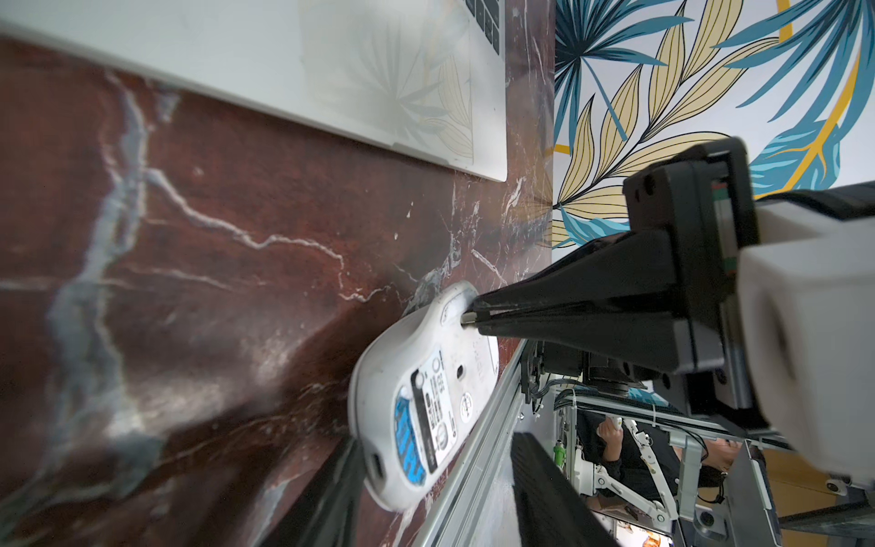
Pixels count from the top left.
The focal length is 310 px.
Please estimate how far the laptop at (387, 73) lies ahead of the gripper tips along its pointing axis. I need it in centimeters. The axial distance from the jaws to the laptop at (387, 73) is 8.1 centimeters.
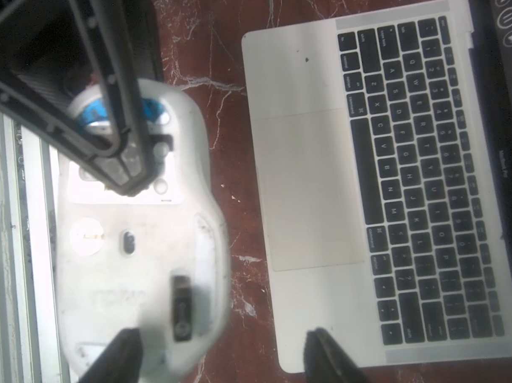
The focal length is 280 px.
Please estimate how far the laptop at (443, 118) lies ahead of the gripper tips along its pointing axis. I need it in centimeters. The axial distance from the jaws to the laptop at (443, 118) is 19.8 centimeters.
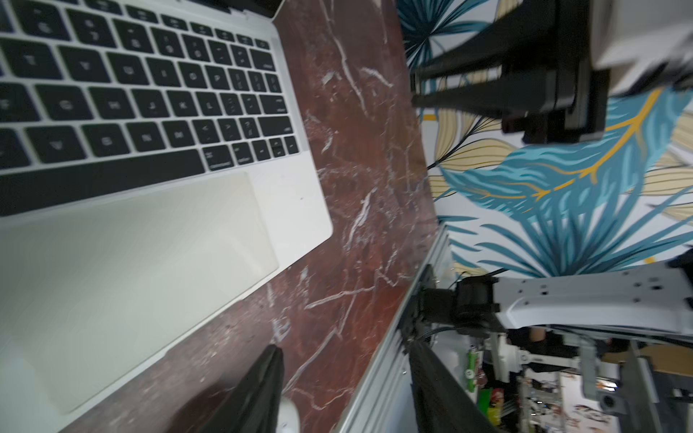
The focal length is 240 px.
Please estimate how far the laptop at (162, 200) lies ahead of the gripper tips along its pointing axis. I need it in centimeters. The axial distance from the jaws to the laptop at (162, 200) is 8.0 centimeters.
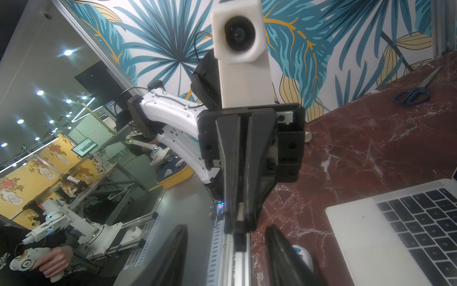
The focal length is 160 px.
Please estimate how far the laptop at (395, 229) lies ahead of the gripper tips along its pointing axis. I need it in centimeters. The axial distance from the jaws to the laptop at (395, 229) is 12.9 centimeters.
